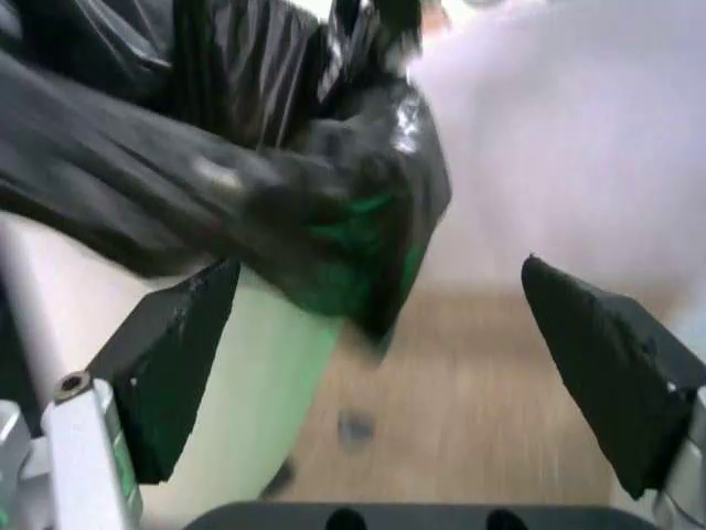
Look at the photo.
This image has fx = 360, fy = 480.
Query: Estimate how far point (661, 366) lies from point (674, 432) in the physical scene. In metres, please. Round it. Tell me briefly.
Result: The distance of point (674, 432) from point (661, 366) is about 0.01 m.
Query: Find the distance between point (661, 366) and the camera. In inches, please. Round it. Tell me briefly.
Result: Point (661, 366) sits 3 in from the camera.
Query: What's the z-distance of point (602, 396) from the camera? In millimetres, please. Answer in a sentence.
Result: From where the picture was taken, point (602, 396) is about 89 mm away.
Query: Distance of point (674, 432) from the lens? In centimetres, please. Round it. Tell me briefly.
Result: In camera coordinates, point (674, 432) has a depth of 7 cm.
